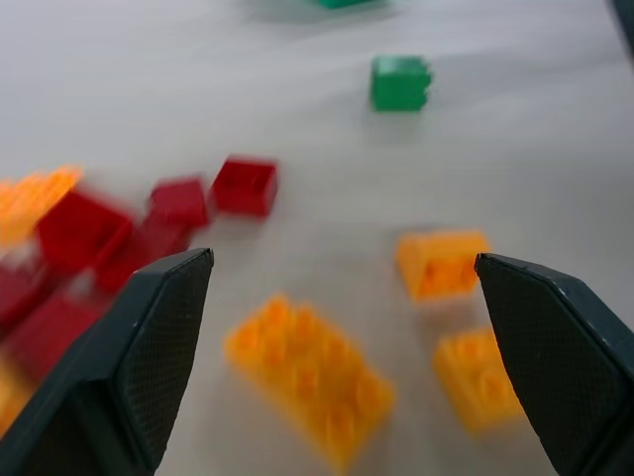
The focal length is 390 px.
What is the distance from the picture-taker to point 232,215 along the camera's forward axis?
21.9 cm

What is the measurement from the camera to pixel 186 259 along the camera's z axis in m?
0.09

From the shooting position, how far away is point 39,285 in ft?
0.57

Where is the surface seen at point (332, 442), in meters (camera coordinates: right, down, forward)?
(0.005, 0.066, 0.127)

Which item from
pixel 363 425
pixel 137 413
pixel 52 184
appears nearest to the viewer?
pixel 137 413

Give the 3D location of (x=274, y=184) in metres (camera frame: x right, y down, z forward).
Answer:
(-0.024, -0.031, 0.221)

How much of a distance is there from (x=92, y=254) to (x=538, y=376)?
0.577 feet

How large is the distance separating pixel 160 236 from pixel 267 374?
0.09 metres

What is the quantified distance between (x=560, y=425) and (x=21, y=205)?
243 mm

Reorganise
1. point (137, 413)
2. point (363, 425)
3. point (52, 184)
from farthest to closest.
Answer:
point (52, 184) > point (363, 425) > point (137, 413)

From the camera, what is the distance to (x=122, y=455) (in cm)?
6.1

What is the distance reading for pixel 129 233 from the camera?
18.4 cm

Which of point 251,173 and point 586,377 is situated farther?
point 251,173

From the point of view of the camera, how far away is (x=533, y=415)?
7.7cm

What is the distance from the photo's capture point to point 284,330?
15.3 cm

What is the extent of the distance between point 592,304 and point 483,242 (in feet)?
0.36

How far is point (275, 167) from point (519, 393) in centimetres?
16.5

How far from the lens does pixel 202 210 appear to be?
20.0 cm

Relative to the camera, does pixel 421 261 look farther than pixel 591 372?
Yes

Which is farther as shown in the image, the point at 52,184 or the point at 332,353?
the point at 52,184

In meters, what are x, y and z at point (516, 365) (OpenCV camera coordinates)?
(0.043, 0.027, 0.083)

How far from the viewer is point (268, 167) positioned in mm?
216

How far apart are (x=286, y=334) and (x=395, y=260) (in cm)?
7.3
